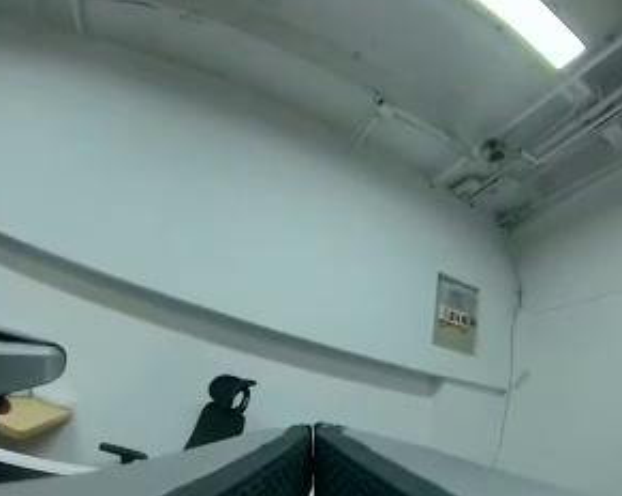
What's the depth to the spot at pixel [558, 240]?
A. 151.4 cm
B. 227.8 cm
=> B. 227.8 cm
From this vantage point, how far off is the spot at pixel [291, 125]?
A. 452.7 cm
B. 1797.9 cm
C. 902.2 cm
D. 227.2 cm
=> D. 227.2 cm
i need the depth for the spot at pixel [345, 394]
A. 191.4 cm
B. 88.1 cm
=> A. 191.4 cm
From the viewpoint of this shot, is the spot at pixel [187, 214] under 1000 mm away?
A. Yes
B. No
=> B. No
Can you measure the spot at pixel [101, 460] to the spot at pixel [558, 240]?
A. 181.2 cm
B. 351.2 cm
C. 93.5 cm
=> B. 351.2 cm
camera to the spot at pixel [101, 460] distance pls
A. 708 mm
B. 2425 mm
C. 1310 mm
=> C. 1310 mm
